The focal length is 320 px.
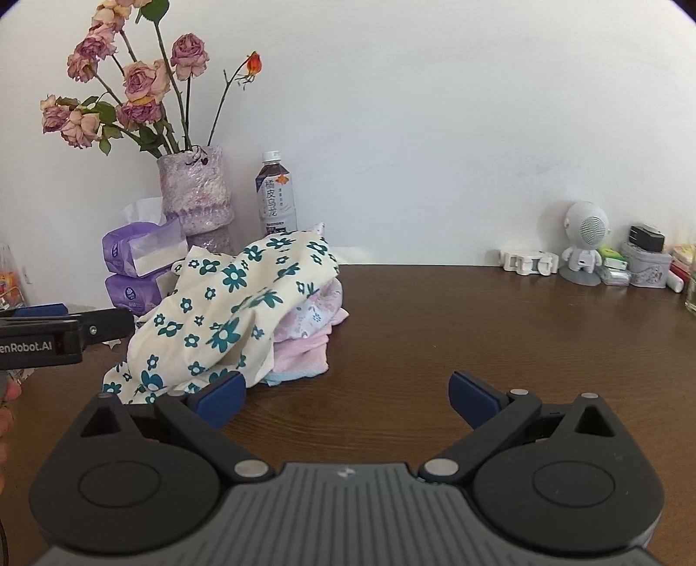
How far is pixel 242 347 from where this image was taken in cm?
25.5

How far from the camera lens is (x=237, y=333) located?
0.811 ft

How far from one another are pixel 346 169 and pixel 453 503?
539mm

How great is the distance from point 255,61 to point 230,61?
0.17 meters

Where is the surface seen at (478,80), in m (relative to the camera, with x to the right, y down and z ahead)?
(0.209, -0.344, 0.410)

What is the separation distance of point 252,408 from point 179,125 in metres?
0.47

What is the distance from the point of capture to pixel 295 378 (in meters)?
0.30

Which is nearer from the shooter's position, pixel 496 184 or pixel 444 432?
pixel 444 432

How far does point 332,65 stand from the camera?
44.5 centimetres

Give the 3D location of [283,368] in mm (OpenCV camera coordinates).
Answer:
(-61, 69, 296)

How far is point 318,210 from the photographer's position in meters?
0.56

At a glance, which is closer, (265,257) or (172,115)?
(265,257)

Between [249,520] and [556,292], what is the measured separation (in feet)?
1.65

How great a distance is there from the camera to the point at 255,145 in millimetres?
532

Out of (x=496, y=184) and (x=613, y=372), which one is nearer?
(x=613, y=372)

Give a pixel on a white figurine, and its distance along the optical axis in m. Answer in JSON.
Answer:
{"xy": [585, 244], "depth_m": 0.424}

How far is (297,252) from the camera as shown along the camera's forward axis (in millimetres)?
340

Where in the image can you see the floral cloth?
[235, 305]

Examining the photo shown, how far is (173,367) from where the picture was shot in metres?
0.24
